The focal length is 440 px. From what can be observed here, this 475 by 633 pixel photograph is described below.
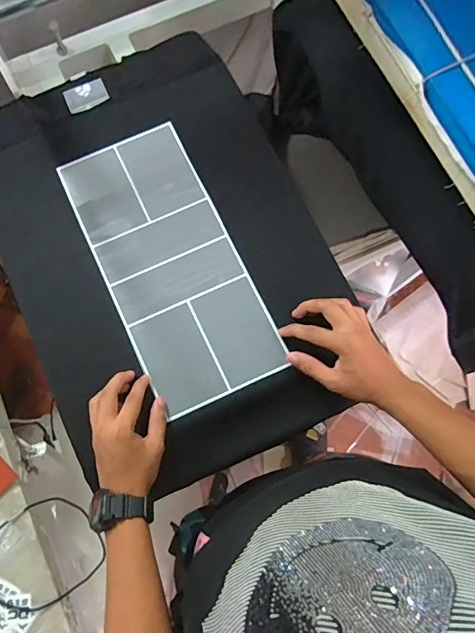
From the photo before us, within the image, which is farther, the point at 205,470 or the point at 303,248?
the point at 303,248

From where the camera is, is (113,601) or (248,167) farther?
(248,167)

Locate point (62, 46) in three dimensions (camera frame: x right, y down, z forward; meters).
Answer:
(-0.317, -0.480, 0.784)

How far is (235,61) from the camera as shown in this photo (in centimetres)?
107.2

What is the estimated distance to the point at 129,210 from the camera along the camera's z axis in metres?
0.596

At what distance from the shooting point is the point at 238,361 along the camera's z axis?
0.551 m

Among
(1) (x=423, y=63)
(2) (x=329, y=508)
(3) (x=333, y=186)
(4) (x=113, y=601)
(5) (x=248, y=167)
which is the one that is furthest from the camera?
(3) (x=333, y=186)

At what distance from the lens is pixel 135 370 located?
0.535 meters

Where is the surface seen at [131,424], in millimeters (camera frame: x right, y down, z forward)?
(-120, 121, 467)

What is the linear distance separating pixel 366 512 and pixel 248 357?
25.6cm

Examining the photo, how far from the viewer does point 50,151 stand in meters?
0.612

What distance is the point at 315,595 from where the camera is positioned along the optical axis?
0.265 m

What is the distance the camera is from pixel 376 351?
0.521 metres

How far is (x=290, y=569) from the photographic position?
295mm

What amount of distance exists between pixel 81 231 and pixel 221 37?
71.5 centimetres

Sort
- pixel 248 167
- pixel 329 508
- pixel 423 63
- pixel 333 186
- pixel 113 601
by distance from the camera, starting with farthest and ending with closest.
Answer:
1. pixel 333 186
2. pixel 248 167
3. pixel 423 63
4. pixel 113 601
5. pixel 329 508

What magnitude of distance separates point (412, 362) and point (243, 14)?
3.530ft

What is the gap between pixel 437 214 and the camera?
2.099ft

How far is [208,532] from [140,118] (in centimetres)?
57.9

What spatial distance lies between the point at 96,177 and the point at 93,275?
14.6 centimetres

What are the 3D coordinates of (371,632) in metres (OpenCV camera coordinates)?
(0.071, 0.170, 0.233)

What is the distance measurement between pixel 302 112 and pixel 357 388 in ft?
1.618

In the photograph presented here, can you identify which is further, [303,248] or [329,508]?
[303,248]
